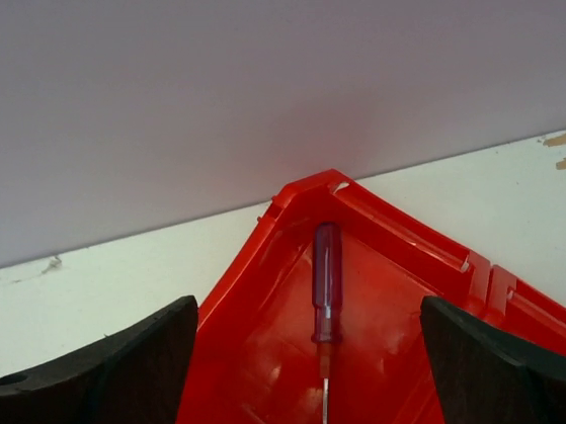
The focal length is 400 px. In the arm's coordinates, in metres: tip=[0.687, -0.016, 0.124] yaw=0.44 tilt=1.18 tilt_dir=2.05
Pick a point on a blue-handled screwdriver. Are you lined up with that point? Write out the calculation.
Blue-handled screwdriver: at (326, 270)
Where the gripper would land if lowered vertically: (324, 339)
Offset right in the image ≈ 0.003 m
Offset up in the image ≈ 0.045 m
Image right, in the arm's axes = (cos(yaw), sin(yaw)) = (cos(0.44), sin(0.44)) = (0.905, 0.426)
Image up, in the arm's axes = (-sin(yaw), cos(yaw)) = (-0.426, 0.905)
Move = offset right × image right + offset up × image up = 0.003 × (0.905, 0.426) + 0.045 × (-0.426, 0.905) = (-0.016, 0.042) m
Target = tip + move = (0.687, -0.016) + (-0.016, 0.042) = (0.671, 0.026) m
Distance to move = √((-0.016)² + 0.042²) = 0.045 m
Lined up (within 0.02 m)? 0.045 ≥ 0.02, so no
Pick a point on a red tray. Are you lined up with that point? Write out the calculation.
Red tray: at (298, 187)
Where the gripper would land if lowered vertically: (324, 339)
Offset right in the image ≈ -0.009 m
Offset up in the image ≈ 0.077 m
Image right, in the arm's axes = (cos(yaw), sin(yaw)) = (cos(0.44), sin(0.44)) = (0.905, 0.426)
Image up, in the arm's axes = (-sin(yaw), cos(yaw)) = (-0.426, 0.905)
Move = offset right × image right + offset up × image up = -0.009 × (0.905, 0.426) + 0.077 × (-0.426, 0.905) = (-0.041, 0.066) m
Target = tip + move = (0.687, -0.016) + (-0.041, 0.066) = (0.646, 0.050) m
Distance to move = √((-0.041)² + 0.066²) = 0.078 m
Lined up (within 0.02 m)? 0.078 ≥ 0.02, so no
